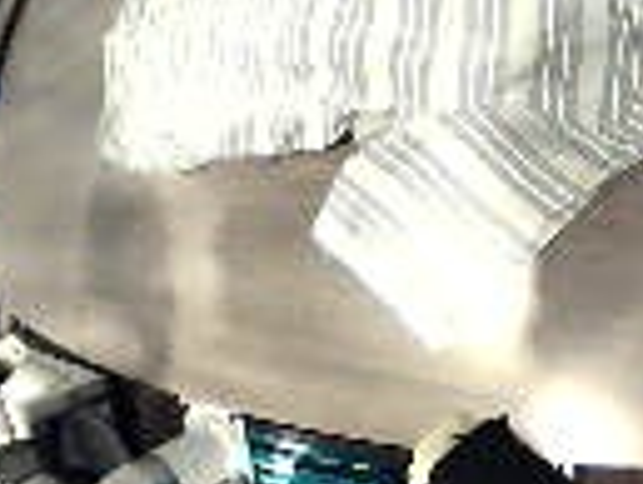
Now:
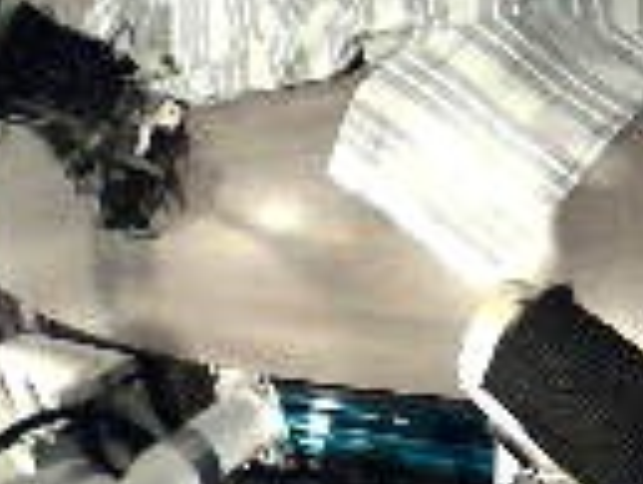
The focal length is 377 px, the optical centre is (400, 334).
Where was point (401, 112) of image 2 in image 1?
[381, 188]
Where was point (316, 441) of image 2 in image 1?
[279, 481]
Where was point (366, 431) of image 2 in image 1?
[328, 475]
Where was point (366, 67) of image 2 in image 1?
[354, 143]
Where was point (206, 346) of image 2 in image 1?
[180, 380]
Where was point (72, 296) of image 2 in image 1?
[52, 312]
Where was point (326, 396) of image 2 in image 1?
[292, 438]
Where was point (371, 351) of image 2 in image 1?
[338, 400]
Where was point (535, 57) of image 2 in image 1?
[503, 147]
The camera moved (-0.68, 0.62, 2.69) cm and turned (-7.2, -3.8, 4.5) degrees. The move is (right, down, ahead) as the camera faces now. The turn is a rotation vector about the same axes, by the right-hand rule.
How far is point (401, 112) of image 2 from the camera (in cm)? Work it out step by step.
In image 1: (381, 188)
Lens distortion: too large to triangulate
Estimated depth ≈ 25.6 cm
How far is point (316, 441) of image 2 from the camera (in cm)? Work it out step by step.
In image 1: (279, 481)
Lens distortion: too large to triangulate
Estimated depth ≈ 56.0 cm
